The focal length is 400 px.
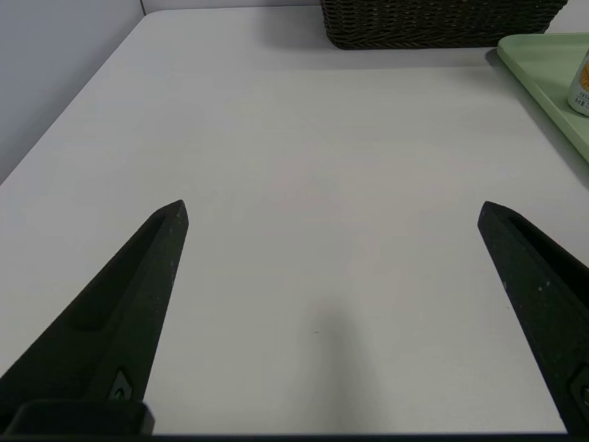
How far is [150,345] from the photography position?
0.296 feet

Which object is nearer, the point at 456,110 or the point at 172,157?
the point at 172,157

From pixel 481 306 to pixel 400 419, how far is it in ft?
0.24

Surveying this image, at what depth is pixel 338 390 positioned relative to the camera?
17.2 cm

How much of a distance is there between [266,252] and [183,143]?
0.454 ft

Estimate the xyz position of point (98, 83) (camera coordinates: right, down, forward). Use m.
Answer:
(-0.198, -0.140, 0.402)

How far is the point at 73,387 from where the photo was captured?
63 mm

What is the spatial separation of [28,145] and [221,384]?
11.83 inches

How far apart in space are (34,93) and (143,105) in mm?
96

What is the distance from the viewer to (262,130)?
1.070 ft

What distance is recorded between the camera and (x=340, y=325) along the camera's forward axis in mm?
195

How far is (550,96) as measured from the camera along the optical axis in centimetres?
34.6

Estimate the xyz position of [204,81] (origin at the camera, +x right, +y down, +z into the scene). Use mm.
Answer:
(-90, -139, 396)

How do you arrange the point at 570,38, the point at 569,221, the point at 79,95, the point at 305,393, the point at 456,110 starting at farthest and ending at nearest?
the point at 570,38, the point at 79,95, the point at 456,110, the point at 569,221, the point at 305,393

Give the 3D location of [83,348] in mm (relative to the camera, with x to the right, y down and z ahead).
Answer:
(-37, 23, 70)

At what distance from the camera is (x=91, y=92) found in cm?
38.9

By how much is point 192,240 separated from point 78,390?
180mm

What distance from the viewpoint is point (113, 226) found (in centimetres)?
25.2

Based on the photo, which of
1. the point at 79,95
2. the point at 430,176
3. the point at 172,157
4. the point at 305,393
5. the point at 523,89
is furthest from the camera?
the point at 79,95

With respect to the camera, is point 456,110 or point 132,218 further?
point 456,110

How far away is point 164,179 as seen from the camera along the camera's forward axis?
285 millimetres

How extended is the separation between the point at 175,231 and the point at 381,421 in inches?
4.60

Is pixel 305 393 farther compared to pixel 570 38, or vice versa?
pixel 570 38
